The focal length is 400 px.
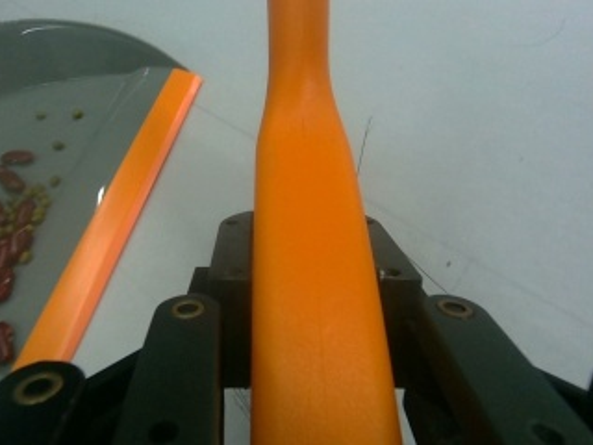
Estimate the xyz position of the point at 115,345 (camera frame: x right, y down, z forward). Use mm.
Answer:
(-70, 47, 148)

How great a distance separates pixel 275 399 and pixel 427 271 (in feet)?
0.365

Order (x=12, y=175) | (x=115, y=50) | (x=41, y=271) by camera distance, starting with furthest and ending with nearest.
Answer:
(x=115, y=50) → (x=12, y=175) → (x=41, y=271)

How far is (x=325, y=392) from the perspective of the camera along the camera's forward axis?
0.213ft

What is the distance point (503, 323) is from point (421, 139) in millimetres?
91

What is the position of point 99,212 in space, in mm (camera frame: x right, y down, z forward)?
(-90, -5, 176)

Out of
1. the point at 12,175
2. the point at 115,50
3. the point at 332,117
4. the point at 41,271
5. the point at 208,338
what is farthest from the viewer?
the point at 115,50

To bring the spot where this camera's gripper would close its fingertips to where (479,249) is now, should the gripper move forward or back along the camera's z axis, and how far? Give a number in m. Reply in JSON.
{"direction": "forward", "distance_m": 0.054}

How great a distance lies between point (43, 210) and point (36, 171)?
28 mm

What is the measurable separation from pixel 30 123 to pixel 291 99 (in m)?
0.189

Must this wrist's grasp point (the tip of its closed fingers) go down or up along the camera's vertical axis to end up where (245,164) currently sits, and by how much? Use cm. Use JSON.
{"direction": "up", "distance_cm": 3.7}

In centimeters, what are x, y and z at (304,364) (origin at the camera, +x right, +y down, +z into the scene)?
(0.1, 2.4, 6.7)

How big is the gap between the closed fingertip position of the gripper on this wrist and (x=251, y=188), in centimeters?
8.0

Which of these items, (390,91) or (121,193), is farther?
(390,91)

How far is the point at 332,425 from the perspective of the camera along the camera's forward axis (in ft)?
0.204

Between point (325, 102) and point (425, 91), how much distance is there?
0.439ft

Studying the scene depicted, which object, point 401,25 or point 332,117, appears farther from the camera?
point 401,25

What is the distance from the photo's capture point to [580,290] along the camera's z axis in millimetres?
157

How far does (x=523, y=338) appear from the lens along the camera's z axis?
14.8cm

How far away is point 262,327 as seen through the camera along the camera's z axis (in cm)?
7.2

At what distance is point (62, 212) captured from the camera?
181 millimetres

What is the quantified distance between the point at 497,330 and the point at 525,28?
236 millimetres

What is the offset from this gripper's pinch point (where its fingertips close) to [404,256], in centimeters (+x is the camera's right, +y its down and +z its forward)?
(2.5, -0.1, -2.2)

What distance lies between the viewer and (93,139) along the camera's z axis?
0.206 m

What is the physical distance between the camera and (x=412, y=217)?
0.575 ft

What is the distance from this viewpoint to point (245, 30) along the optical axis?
0.253 metres

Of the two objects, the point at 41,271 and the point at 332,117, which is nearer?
the point at 332,117
